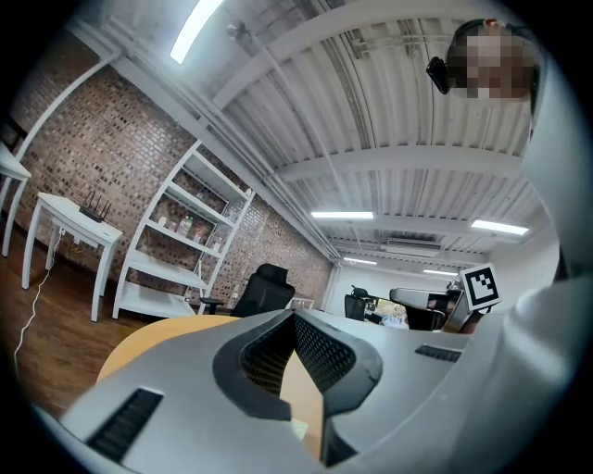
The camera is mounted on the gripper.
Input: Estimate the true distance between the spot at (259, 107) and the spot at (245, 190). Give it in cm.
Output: about 139 cm
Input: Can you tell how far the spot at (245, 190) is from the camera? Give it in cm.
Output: about 244 cm
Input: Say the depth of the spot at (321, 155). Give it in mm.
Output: about 2055 mm
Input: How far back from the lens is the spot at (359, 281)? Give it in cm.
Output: about 539 cm
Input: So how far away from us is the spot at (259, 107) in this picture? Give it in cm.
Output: about 151 cm
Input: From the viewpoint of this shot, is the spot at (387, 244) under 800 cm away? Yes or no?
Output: yes
